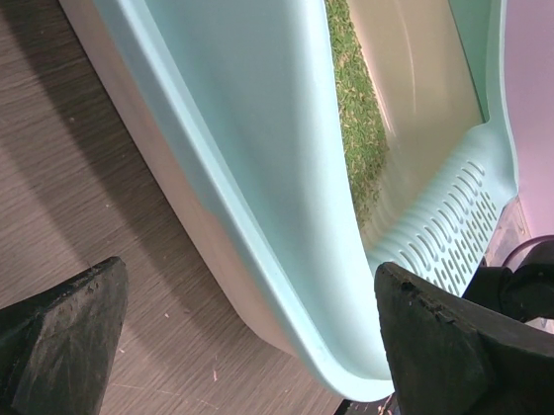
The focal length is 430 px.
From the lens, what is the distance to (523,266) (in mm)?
444

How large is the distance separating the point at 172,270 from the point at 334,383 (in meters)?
0.119

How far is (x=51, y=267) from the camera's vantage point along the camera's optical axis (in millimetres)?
219

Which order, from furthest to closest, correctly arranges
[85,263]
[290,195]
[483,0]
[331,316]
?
1. [483,0]
2. [85,263]
3. [331,316]
4. [290,195]

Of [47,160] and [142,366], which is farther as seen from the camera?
[142,366]

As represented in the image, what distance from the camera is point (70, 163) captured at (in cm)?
23.1

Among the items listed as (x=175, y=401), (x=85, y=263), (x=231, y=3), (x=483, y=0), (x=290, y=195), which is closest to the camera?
(x=231, y=3)

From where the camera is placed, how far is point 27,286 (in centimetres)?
21.0

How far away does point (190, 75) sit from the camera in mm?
166

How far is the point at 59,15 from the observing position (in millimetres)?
236

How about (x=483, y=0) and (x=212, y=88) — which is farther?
(x=483, y=0)

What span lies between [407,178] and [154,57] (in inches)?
12.50

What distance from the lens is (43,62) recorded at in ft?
0.744

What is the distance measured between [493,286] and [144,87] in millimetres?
434

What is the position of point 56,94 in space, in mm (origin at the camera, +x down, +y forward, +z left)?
(-63, 231, 122)

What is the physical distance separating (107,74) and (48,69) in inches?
1.24

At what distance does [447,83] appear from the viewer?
39.4cm

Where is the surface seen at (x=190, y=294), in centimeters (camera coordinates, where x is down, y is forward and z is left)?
(5.7, 27.6, 5.7)

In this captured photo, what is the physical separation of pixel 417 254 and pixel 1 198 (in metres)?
0.248

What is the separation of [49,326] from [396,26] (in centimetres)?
39.9

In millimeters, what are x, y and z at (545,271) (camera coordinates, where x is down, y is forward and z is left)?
(63, 428, -264)

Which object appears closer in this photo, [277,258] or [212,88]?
[212,88]

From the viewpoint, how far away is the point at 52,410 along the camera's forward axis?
92 mm
